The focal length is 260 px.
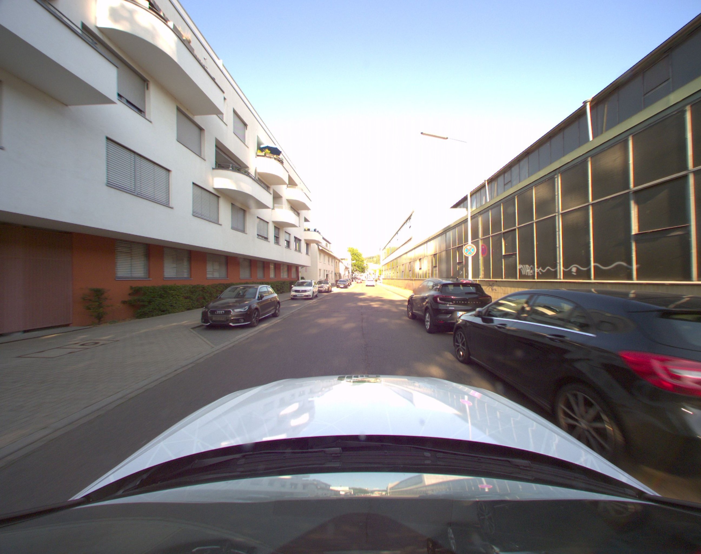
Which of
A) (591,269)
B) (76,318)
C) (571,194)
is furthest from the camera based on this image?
(76,318)

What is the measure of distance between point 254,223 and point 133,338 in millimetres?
12811

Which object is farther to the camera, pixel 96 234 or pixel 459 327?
pixel 96 234

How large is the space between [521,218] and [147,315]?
14851mm

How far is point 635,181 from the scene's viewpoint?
5488 mm

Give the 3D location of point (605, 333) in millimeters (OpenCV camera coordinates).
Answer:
(2112, 480, 2214)

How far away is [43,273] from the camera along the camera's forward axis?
7.89 meters

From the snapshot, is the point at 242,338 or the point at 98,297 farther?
the point at 98,297

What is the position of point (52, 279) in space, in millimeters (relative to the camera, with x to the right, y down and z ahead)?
(-9391, 111, 8124)

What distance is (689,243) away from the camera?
182 inches

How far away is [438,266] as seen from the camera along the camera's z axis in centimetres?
1951

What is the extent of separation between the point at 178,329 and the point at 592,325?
9701mm

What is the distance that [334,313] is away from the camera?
1191cm

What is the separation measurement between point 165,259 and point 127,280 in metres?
2.33

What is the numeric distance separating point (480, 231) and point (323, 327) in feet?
29.5

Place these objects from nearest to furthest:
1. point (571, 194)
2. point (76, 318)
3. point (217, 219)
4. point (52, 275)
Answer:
point (571, 194)
point (52, 275)
point (76, 318)
point (217, 219)

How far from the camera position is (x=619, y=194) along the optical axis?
229 inches

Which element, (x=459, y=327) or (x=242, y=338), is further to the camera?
(x=242, y=338)

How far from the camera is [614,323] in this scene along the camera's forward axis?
2125 millimetres

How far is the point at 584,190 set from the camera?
6792mm

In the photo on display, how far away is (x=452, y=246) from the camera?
54.6 feet

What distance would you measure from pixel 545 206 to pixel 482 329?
6.44 metres

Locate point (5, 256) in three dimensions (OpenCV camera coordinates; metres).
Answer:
(-9.46, -0.51, 7.08)
